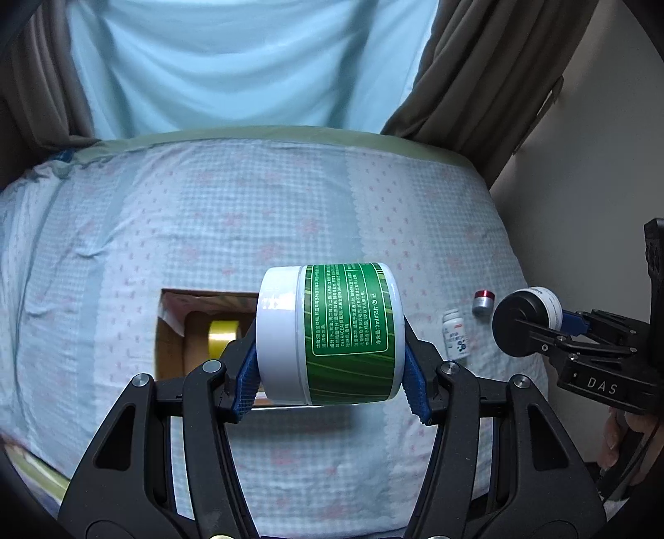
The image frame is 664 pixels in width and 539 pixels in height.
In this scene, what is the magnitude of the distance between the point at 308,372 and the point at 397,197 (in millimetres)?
592

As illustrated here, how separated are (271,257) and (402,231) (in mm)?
297

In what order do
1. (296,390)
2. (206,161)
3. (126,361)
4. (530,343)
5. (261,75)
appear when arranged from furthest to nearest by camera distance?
(261,75)
(206,161)
(126,361)
(530,343)
(296,390)

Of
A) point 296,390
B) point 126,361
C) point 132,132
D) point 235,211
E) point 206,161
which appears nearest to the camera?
point 296,390

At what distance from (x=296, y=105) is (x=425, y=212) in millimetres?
598

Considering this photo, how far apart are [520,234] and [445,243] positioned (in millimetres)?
439

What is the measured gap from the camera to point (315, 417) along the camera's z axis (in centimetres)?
37.1

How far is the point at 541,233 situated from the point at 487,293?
1.386 feet

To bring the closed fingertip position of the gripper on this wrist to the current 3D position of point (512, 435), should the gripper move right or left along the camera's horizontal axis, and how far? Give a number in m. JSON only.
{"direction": "right", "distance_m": 0.048}

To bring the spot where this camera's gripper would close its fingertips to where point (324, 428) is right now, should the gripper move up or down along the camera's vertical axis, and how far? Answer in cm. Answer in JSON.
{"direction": "down", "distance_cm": 26.3}

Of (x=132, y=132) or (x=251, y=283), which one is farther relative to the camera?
(x=132, y=132)

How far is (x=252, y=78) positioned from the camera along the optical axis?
2.234 ft

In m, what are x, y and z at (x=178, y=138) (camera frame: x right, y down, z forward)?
(-0.439, -0.329, 0.578)

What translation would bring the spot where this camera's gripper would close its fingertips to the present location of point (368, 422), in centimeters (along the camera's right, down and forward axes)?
(6.4, 26.4, 25.0)

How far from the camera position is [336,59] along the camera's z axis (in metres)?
0.653

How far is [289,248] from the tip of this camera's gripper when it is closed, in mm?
384

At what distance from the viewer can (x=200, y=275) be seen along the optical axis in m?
0.444

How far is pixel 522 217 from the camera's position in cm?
72.9

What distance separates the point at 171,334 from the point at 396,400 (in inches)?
16.07

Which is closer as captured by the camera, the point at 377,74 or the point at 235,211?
the point at 235,211

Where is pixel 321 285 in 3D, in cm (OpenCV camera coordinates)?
(-0.4, 1.0, 8.7)

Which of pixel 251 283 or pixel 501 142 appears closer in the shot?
pixel 251 283

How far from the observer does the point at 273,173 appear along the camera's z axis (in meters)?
0.578

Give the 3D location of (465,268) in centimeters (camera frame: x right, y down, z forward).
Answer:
(32.0, 3.4, 55.9)

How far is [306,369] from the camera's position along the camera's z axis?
7.5cm

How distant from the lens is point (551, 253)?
605mm

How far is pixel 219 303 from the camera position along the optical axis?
0.378m
